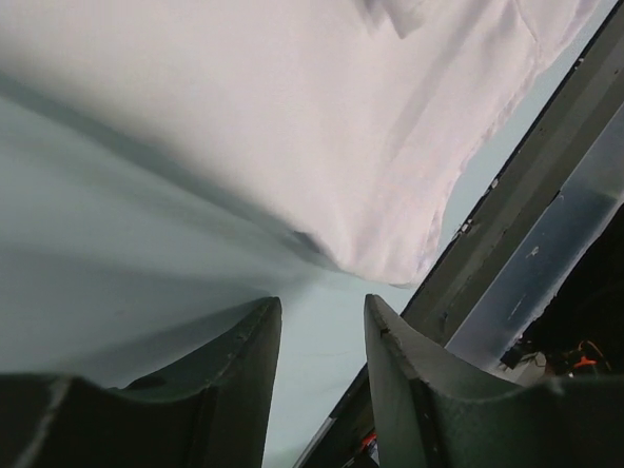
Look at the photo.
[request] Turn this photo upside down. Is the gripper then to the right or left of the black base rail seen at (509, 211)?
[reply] right
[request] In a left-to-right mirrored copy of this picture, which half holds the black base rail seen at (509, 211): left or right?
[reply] left
